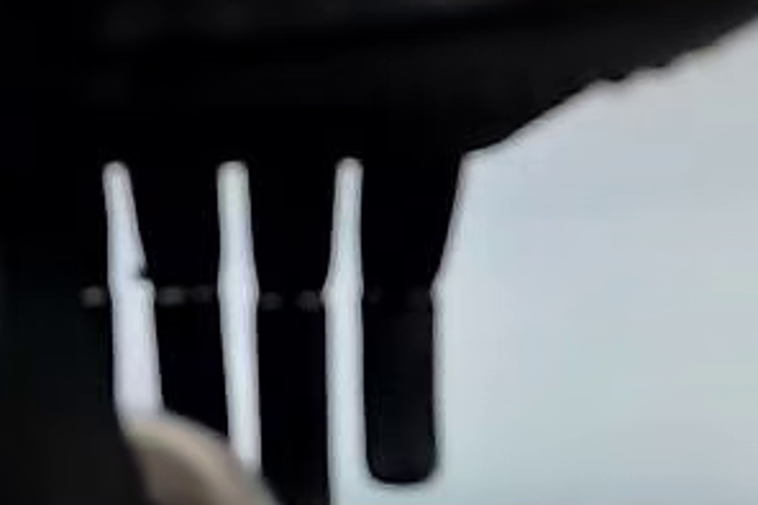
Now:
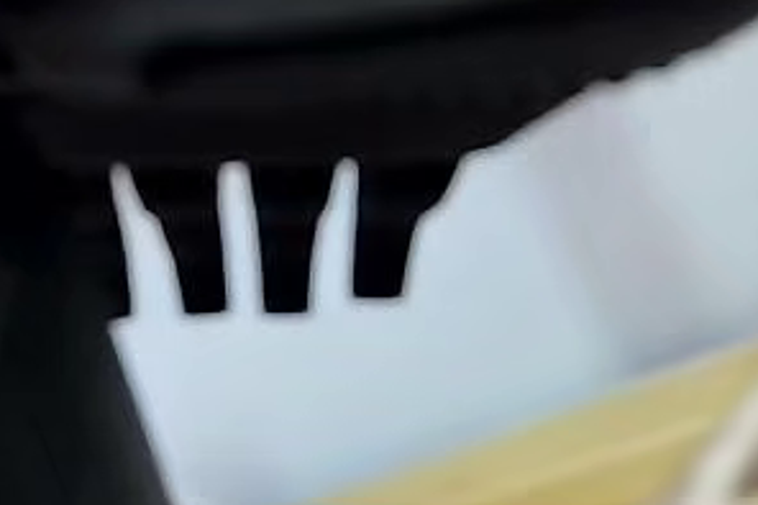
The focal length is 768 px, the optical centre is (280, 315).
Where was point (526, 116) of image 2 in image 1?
on the gripper
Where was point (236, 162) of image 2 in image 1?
on the gripper
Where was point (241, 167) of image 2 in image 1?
on the gripper
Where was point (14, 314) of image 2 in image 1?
on the gripper
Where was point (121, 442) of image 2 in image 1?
on the gripper
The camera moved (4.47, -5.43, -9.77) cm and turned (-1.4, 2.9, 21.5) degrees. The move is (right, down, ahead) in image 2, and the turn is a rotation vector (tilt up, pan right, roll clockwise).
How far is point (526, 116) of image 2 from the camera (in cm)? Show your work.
Match in image 1: it moves with the camera, so can't triangulate
Depth by eye ~ 6.3 cm
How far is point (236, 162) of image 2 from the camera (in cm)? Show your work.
Match in image 1: it moves with the camera, so can't triangulate
Depth by eye ~ 6.8 cm
